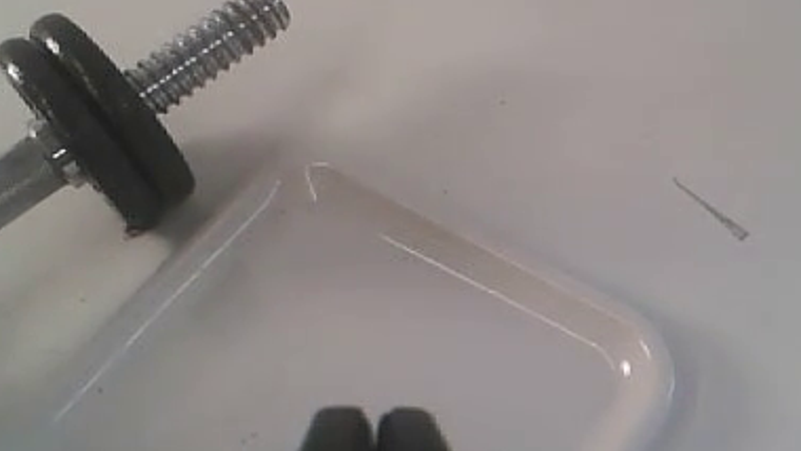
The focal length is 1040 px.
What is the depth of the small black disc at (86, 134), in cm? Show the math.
True size ≈ 8.7 cm
Opposite edges: (9, 40), (157, 221)
Size in the image = √((157 − 9)² + (221 − 40)²) = 234 px
Depth = focal length × true size ÷ size in the image = 1040 × 8.7 ÷ 234 = 38.7 cm
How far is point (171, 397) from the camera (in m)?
0.389
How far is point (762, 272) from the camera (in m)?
0.376
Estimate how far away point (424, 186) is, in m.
0.431
